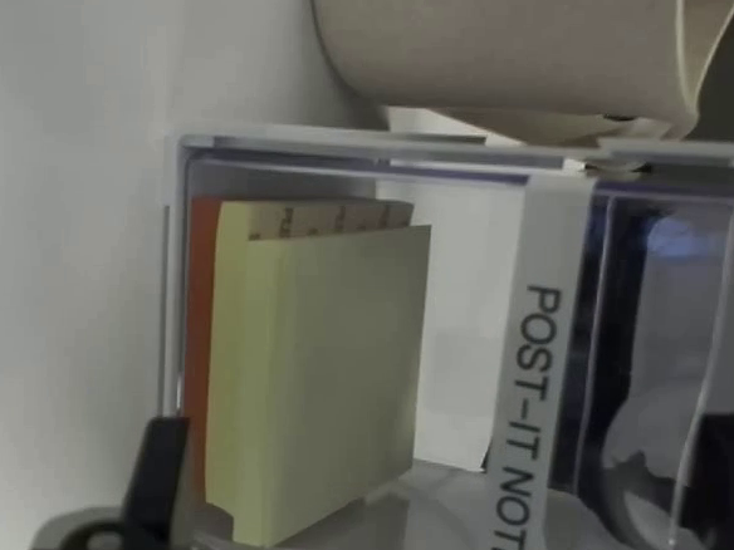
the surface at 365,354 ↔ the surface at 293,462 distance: 0.038 m
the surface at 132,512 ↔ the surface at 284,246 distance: 0.096 m
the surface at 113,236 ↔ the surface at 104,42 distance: 0.044 m
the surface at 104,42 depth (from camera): 0.204 m
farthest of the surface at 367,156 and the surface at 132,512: the surface at 367,156
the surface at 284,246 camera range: 0.209 m
